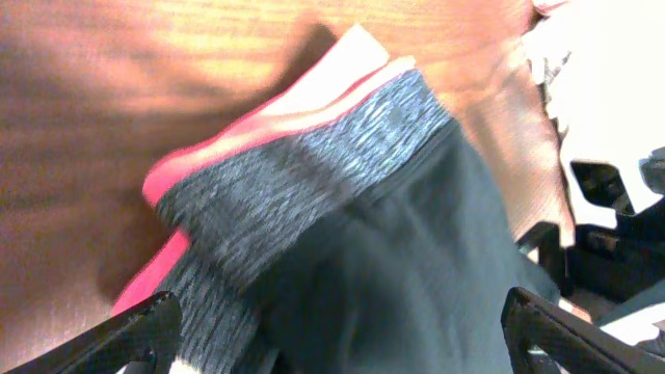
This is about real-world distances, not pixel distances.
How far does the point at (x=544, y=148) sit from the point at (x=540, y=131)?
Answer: 2.2 centimetres
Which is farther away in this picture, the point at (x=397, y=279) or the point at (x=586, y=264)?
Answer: the point at (x=586, y=264)
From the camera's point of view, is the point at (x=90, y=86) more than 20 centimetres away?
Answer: no
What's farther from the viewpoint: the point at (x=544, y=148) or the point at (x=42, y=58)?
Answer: the point at (x=544, y=148)
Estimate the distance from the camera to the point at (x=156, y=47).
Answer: 14.0 centimetres
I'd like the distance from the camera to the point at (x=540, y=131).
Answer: 43.3 centimetres
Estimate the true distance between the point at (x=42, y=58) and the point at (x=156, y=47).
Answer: 3.9 centimetres
